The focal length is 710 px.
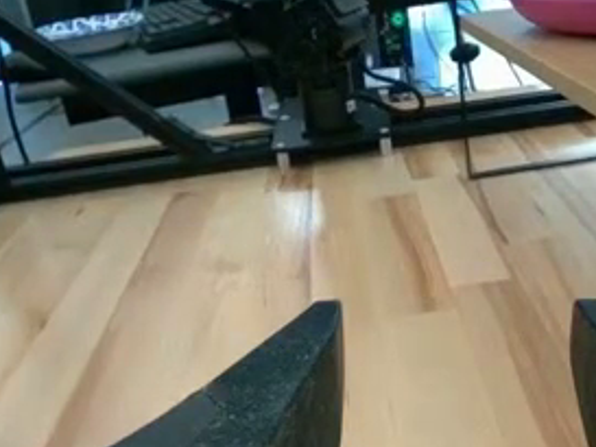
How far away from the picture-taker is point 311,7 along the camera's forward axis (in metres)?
0.69

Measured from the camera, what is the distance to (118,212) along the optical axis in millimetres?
706

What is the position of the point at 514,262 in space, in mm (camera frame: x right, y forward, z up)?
(151, 479, -28)

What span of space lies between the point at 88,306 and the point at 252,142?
29.6 centimetres

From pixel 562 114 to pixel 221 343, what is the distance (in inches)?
19.00

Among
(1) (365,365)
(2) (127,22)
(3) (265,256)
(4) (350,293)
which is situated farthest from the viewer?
(2) (127,22)

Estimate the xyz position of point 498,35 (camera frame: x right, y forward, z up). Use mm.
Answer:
(138, 467, 128)

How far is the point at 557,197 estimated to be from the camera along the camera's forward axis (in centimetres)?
56.5

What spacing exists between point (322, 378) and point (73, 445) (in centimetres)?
34.1

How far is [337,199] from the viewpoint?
642mm

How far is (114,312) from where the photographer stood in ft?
1.70

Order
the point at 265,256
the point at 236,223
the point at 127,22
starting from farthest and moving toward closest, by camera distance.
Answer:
the point at 127,22, the point at 236,223, the point at 265,256

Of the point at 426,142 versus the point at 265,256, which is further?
the point at 426,142

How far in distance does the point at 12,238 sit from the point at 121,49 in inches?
23.20

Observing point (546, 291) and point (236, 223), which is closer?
point (546, 291)

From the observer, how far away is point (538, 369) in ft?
1.22

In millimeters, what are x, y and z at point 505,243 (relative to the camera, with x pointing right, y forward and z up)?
(154, 509, -15)

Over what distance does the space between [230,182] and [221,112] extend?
1.320 feet

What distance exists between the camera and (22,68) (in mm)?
827

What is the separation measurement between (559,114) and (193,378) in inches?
20.22

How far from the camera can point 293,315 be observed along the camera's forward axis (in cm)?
47.3

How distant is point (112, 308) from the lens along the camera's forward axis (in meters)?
0.53

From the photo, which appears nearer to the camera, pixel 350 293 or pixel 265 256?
pixel 350 293
